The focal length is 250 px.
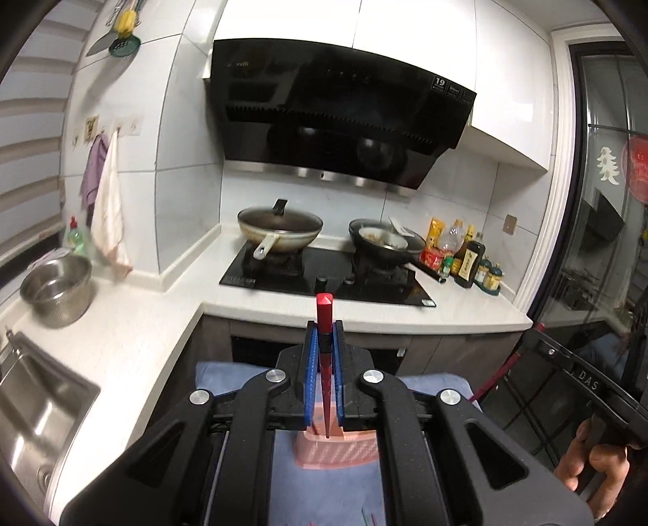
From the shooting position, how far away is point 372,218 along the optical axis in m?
1.205

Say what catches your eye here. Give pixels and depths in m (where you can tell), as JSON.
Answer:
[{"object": "glass door", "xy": [608, 202]}, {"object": "steel sink", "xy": [37, 409]}, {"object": "black hob", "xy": [324, 275]}, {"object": "blue cloth", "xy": [227, 376], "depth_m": 0.497}, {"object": "red chopstick", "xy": [325, 308]}, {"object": "steel colander pot", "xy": [57, 289]}]

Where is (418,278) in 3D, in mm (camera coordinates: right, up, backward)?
(421, -72, -1058)

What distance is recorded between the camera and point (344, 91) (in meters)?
0.649

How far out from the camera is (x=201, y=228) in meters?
0.920

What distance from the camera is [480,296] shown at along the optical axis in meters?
0.990

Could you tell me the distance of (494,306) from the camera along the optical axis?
0.913 m

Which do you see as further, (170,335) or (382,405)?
(170,335)

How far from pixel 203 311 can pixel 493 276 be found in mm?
1235

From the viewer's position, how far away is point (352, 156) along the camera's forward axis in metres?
0.962

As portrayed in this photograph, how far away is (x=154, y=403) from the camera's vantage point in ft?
1.139

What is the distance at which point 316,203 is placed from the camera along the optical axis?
115.8 centimetres

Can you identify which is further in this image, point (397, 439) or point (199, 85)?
point (199, 85)

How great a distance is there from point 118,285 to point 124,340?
10.95 inches

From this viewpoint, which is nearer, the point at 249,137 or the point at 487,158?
the point at 249,137

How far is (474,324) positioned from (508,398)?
710 millimetres

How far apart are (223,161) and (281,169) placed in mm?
292

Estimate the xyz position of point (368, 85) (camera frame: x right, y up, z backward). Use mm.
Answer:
(136, 557, -627)
